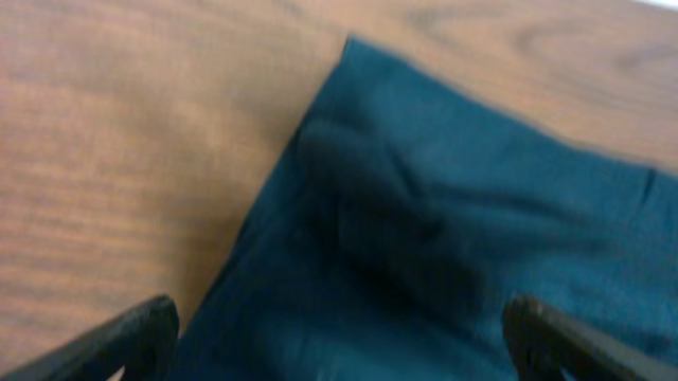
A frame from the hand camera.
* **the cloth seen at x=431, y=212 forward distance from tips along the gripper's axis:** 10.9 cm
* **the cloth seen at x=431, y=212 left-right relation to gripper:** right
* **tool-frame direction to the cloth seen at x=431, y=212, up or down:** down
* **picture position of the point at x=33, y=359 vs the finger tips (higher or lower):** lower
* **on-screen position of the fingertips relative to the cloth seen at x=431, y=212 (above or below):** below
